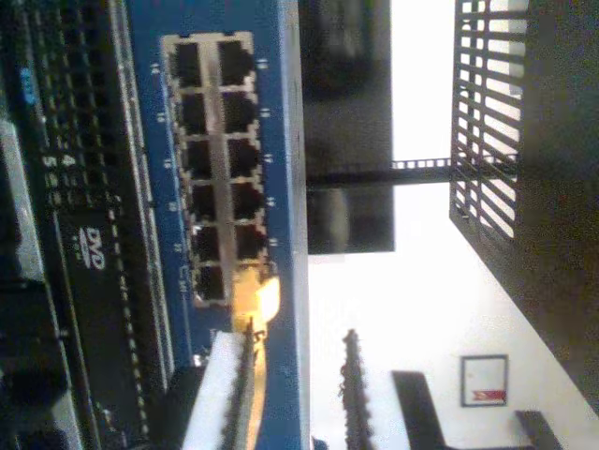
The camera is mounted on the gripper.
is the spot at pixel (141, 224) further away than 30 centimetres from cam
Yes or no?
no
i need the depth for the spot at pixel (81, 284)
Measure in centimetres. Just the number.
18.0
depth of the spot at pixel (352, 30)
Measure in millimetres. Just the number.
825
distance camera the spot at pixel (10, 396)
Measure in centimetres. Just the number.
19.1
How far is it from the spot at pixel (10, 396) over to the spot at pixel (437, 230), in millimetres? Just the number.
3722
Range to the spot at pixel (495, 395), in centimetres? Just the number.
508.2
